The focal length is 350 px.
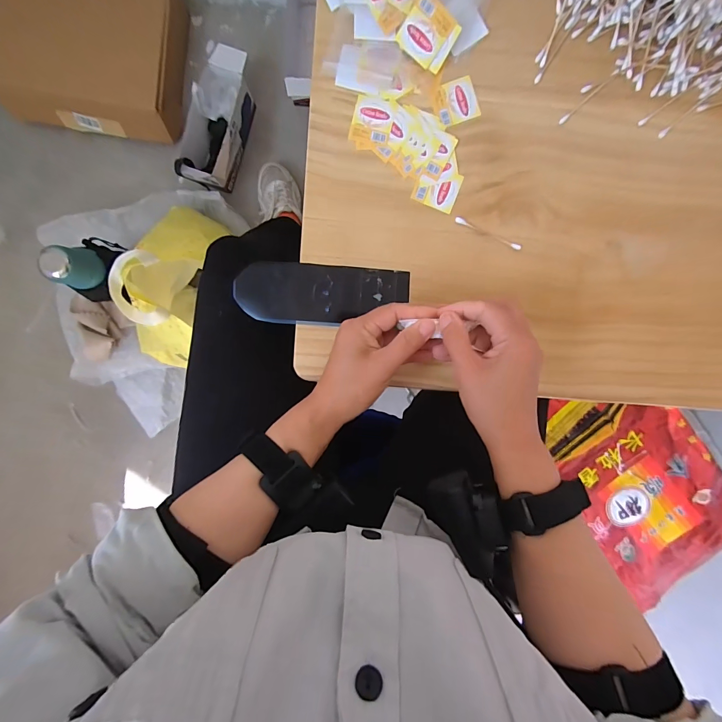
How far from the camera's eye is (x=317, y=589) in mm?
188

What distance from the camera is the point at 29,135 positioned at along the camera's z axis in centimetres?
87.5

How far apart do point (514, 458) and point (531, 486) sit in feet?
0.07

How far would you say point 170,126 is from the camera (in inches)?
32.61

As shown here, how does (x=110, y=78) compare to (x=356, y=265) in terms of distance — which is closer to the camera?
(x=356, y=265)

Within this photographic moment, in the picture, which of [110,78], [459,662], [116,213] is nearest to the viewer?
[459,662]

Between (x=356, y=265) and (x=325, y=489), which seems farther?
(x=356, y=265)

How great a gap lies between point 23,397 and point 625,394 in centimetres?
132.4

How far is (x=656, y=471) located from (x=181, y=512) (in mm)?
1147

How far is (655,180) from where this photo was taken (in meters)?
0.36

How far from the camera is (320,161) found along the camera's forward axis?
350 mm

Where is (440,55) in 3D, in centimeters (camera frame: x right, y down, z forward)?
(7.6, -29.1, 33.9)

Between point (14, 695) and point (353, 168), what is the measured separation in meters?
0.42

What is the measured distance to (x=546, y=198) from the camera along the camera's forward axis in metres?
0.36

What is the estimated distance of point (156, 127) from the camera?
1025mm

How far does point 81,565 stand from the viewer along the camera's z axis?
0.23m

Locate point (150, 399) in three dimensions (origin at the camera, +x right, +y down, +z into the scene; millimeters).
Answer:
(-540, 99, 912)

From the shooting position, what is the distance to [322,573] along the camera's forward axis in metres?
0.20

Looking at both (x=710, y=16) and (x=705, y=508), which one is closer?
(x=710, y=16)

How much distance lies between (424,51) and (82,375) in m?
0.91

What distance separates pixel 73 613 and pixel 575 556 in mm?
303

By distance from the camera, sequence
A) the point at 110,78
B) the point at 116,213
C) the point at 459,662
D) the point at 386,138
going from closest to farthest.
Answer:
the point at 459,662
the point at 386,138
the point at 116,213
the point at 110,78

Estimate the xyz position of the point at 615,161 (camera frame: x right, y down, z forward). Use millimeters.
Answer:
(256, -201, 357)
